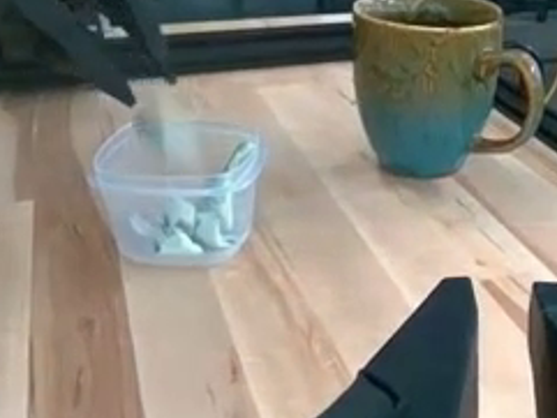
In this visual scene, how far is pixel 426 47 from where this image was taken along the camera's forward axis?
0.453 meters

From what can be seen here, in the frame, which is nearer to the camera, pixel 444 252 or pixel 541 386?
pixel 541 386

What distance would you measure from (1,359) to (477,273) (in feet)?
0.792

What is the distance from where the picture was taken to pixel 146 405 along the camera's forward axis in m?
0.345

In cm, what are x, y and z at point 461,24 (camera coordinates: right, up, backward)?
(12.8, 13.0, -51.1)

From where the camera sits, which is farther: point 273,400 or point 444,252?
point 444,252

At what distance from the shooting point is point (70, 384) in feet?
1.184

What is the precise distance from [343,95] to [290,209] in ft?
0.706

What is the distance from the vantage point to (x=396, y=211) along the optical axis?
1.584 feet

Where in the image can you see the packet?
[167,118]

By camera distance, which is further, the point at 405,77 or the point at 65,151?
the point at 65,151

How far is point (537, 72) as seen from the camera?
18.15 inches

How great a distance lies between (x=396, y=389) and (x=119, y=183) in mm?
355

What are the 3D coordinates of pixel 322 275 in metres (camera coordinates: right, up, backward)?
(0.026, -0.037, -0.424)

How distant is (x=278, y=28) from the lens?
2.616ft

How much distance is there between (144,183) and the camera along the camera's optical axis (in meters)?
0.410

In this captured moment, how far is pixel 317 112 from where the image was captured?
641 mm

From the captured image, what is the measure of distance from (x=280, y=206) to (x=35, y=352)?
17.4 centimetres
